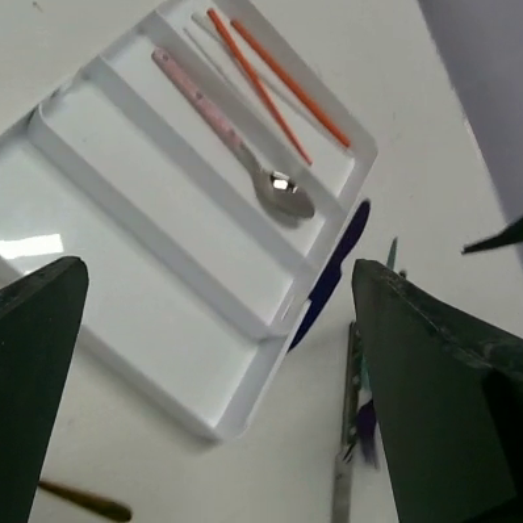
The side of the gripper that the white tray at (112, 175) is on is the left.
Looking down the gripper's axis, the fingertips are behind the white tray by 20.5 centimeters.
